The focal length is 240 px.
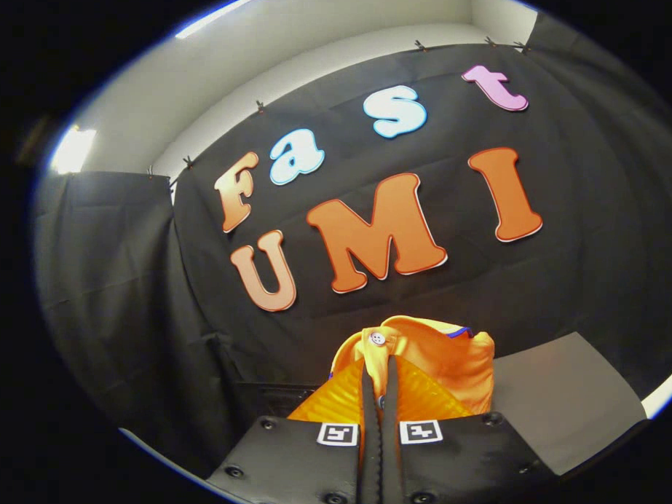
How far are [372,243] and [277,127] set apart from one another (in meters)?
0.731

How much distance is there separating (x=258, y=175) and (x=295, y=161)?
0.641 ft

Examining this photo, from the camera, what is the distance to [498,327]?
575 mm

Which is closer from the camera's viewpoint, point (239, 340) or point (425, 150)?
point (425, 150)

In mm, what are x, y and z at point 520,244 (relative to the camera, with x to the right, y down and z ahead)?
(518, -32, 529)

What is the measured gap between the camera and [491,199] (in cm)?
55.7

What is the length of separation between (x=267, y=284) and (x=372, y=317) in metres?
0.444

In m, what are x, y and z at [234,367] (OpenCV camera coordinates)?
(-0.540, 0.641, 0.992)

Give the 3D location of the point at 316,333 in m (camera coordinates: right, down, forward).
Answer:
(-0.084, 0.351, 0.862)

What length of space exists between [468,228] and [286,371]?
1.042 metres

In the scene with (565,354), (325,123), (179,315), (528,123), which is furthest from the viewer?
(179,315)

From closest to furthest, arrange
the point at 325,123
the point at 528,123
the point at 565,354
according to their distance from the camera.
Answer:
the point at 565,354
the point at 528,123
the point at 325,123

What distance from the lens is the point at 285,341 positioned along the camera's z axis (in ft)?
3.119

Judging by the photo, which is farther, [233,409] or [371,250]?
[233,409]

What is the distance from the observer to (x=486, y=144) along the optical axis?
544 mm

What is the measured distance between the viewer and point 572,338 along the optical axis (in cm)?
22.6

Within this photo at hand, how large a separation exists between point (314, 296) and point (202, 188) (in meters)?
0.948

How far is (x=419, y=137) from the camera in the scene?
2.081ft

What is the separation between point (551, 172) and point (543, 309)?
1.631 ft

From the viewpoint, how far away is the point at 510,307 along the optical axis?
1.824ft

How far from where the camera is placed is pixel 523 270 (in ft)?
1.741

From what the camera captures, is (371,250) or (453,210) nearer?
(453,210)

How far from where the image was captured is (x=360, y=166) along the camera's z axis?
72.3 cm
